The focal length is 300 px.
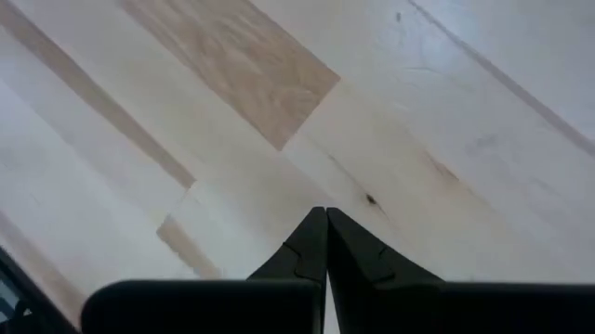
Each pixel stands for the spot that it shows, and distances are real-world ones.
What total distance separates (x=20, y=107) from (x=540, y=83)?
0.282 metres

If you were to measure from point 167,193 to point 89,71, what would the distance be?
0.277ft

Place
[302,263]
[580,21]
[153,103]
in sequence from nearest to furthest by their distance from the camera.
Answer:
[302,263], [580,21], [153,103]

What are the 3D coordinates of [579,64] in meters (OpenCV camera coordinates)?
(0.110, -0.041, 0.117)

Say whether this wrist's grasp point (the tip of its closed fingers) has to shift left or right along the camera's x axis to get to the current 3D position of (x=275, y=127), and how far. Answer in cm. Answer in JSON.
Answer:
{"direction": "left", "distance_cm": 2.2}

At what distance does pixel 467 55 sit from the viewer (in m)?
0.126

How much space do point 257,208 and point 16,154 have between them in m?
0.169

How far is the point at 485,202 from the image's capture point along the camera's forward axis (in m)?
0.131

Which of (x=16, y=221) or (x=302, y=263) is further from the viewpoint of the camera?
(x=16, y=221)

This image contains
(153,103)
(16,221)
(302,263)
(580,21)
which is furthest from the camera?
(16,221)

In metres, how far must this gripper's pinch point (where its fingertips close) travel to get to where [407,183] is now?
0.051

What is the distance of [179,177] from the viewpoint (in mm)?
167

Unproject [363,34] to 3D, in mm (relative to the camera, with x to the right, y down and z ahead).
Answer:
(30, -60, 135)

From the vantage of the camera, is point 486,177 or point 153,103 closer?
point 486,177

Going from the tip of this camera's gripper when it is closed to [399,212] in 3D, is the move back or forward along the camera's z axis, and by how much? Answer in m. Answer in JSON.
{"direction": "forward", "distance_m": 0.032}

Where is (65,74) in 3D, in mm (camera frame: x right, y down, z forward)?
(-138, -56, 178)

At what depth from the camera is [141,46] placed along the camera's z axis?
163 mm

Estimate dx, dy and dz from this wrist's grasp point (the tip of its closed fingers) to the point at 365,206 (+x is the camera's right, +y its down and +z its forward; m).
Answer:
(0.022, 0.000, 0.035)

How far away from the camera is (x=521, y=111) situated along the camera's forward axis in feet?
0.406

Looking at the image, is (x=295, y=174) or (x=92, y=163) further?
(x=92, y=163)

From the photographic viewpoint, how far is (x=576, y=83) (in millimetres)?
118

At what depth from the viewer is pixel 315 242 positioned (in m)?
0.075

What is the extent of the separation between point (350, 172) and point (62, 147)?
0.176m

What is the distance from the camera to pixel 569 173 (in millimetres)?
122

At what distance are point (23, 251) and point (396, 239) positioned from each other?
244 millimetres

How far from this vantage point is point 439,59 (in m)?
0.129

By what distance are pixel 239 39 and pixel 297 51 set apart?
0.100ft
